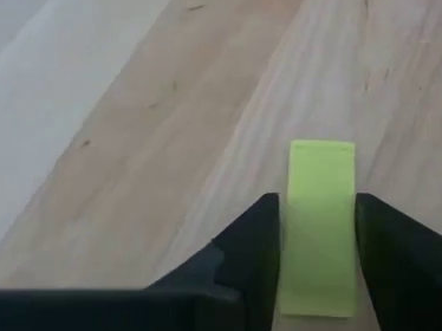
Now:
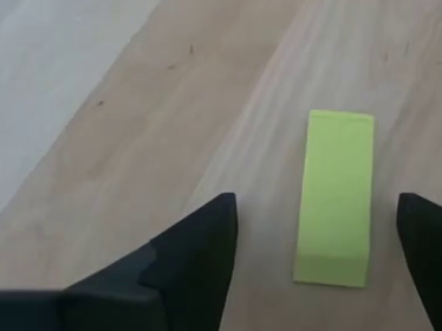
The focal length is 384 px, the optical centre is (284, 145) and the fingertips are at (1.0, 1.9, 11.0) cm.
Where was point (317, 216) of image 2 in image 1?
[301, 248]
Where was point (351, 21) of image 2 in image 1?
[330, 51]
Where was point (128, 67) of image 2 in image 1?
[111, 108]
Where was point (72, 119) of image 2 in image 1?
[57, 162]
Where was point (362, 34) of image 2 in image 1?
[341, 63]
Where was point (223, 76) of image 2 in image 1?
[206, 111]
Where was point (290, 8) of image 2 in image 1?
[270, 41]
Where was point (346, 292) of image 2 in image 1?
[336, 323]
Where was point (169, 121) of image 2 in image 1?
[154, 159]
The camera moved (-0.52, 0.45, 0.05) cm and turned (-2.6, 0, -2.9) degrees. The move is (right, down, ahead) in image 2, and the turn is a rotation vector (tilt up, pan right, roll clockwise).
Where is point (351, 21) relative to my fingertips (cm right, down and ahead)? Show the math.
In image 1: (330, 51)
Lens distortion: small
With the camera's turn undone = (330, 51) rotated by (2.6, 0, 2.9) degrees = (336, 35)
Shift in x = 336 - 351 = -15 px
Pixels from centre = 336 - 284 = 52 px
Depth = (focal length * move right - pixels from centre * move ahead) / shift = (384 * (-0.52) - 52 * 0.05) / (-15) = (-199.68 - 2.6) / (-15) = -202.28 / (-15) = 13.5 cm
Right of the camera = (x - centre x) * depth / focal length = (351 - 284) * 13.5 / 384 = 2.4 cm
Down from the camera = (y - centre y) * depth / focal length = (21 - 145) * 13.5 / 384 = -4.4 cm
Offset = (right, down, depth) - fingertips = (2.4, -4.4, 13.5) - (1.0, 1.9, 11.0) = (1.4, -6.3, 2.5) cm
If I closed now, would that point be between the fingertips? no
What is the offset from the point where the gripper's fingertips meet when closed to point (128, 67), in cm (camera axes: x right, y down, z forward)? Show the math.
In image 1: (111, 108)
Lens distortion: small
With the camera's turn undone = (111, 108) rotated by (2.6, 0, 2.9) degrees = (113, 82)
Shift in x = 113 - 128 = -15 px
Pixels from centre = 113 - 284 = -171 px
Depth = (focal length * move right - pixels from centre * move ahead) / shift = (384 * (-0.52) - (-171) * 0.05) / (-15) = (-199.68 - (-8.55)) / (-15) = -191.13 / (-15) = 12.7 cm
Right of the camera = (x - centre x) * depth / focal length = (128 - 284) * 12.7 / 384 = -5.2 cm
Down from the camera = (y - centre y) * depth / focal length = (67 - 145) * 12.7 / 384 = -2.6 cm
Offset = (right, down, depth) - fingertips = (-5.2, -2.6, 12.7) - (1.0, 1.9, 11.0) = (-6.2, -4.5, 1.7) cm
If I closed now, would that point be between the fingertips? no
